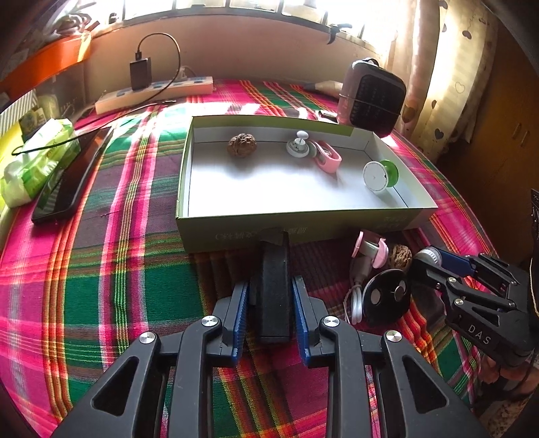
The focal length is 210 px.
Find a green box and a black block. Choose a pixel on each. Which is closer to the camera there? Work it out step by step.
Green box: pixel (303, 232), depth ~ 14.2 cm
Black block: pixel (274, 286), depth ~ 10.7 cm
Depths: 10.7 < 14.2
Closer to the camera: black block
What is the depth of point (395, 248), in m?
0.138
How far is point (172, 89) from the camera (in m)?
0.300
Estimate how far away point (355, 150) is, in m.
0.269
